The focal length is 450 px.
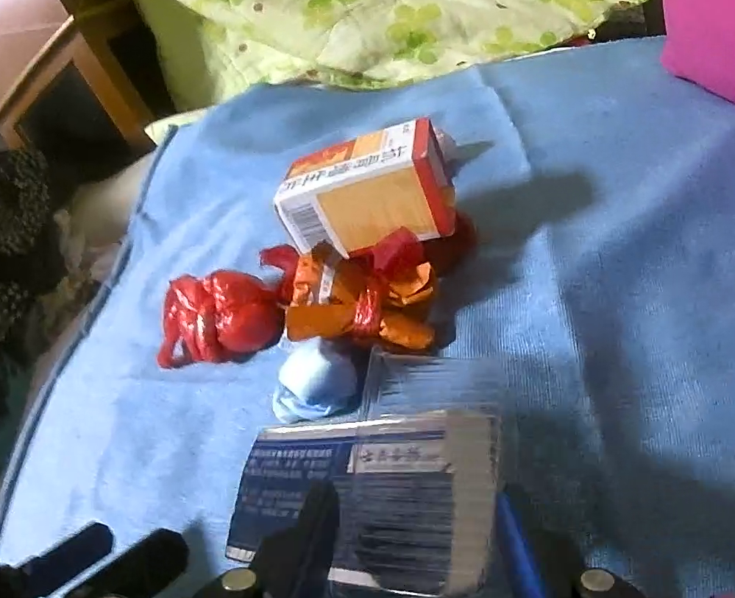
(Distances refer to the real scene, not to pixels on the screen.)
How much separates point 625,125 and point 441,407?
0.269 meters

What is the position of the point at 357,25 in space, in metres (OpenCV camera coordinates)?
(-0.027, -0.468, 0.668)

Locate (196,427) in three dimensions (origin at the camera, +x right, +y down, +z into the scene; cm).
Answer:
(-10.6, 7.5, 25.5)

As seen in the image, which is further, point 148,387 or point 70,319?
point 70,319

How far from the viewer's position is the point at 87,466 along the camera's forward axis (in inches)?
10.84

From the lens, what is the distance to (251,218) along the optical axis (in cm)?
43.2

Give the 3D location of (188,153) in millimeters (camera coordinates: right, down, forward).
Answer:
(-248, -208, 572)

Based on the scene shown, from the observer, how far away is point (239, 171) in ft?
1.728

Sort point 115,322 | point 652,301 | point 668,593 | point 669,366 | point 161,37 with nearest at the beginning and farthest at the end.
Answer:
point 668,593 < point 669,366 < point 652,301 < point 115,322 < point 161,37

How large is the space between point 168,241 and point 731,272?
54.7 centimetres

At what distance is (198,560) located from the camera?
182 mm

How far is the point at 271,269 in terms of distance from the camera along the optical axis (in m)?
0.339

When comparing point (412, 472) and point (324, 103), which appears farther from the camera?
point (324, 103)

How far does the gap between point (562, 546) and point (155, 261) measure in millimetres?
518

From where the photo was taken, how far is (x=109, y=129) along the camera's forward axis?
837mm

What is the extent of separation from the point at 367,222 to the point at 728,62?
348 mm

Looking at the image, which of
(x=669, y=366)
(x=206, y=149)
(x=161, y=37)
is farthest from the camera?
(x=161, y=37)

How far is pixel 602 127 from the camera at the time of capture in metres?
0.298

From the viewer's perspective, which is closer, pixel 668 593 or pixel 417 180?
pixel 668 593

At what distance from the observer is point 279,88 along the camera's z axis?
588 mm

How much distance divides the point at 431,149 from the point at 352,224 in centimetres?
5.2

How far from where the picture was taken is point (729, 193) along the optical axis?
0.199 meters

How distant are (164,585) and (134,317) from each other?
0.336 m
